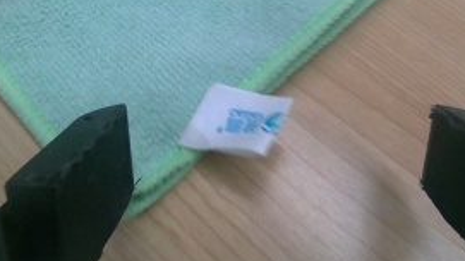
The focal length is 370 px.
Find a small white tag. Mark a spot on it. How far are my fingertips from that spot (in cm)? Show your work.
Where the fingertips would meet: pixel (274, 124), depth ≈ 11.2 cm
Small white tag: pixel (239, 117), depth ≈ 11.1 cm
Ahead = object depth - fingertip depth = 11.1 - 11.2 = -0.1 cm
Right of the fingertips ≈ -1.0 cm
Down from the fingertips ≈ -0.2 cm
Distance = √(ahead² + right² + down²) = √((-0.1)² + (-1.0)² + (-0.2)²) = 1.0 cm
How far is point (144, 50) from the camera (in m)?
0.143
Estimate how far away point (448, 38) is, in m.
0.140
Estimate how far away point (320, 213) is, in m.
0.113
